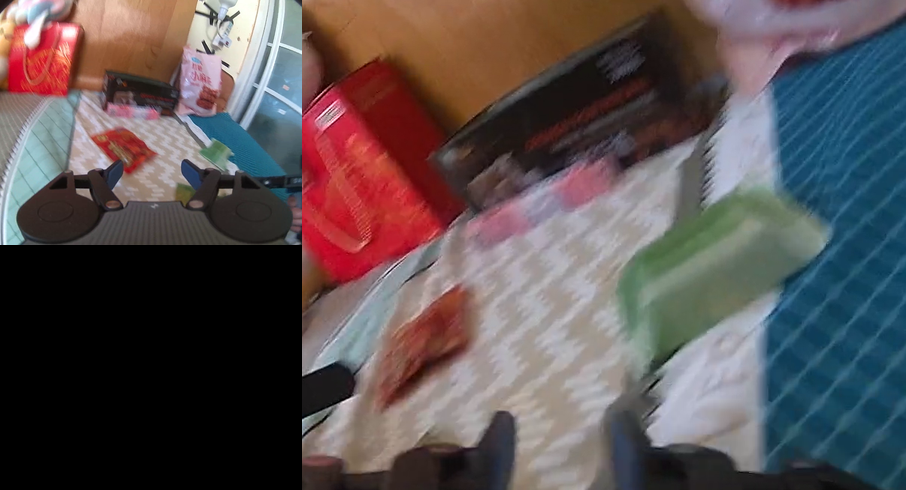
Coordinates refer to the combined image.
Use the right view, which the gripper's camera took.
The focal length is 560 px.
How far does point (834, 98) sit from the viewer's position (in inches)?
11.06

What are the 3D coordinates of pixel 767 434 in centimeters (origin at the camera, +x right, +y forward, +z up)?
(4.8, 14.8, -5.3)

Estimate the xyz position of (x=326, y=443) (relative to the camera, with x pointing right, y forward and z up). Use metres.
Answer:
(-0.178, 0.310, -0.126)

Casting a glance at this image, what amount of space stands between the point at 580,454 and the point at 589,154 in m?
0.255

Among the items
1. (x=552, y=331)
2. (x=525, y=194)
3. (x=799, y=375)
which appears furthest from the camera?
(x=525, y=194)

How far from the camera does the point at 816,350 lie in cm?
16.1

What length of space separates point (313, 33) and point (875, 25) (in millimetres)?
597

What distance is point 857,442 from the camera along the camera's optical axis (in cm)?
13.0

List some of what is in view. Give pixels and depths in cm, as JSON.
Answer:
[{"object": "green packet", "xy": [714, 269], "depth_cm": 20.0}]

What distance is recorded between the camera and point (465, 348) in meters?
0.307

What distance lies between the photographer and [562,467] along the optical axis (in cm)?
18.3

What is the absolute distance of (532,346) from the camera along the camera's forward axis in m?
0.265

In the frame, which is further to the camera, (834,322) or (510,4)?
(510,4)

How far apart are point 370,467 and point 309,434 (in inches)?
4.14

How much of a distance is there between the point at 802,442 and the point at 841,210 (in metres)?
0.101

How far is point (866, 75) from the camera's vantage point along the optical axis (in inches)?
10.86

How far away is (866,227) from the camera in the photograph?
7.42 inches

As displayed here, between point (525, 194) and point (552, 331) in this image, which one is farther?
point (525, 194)
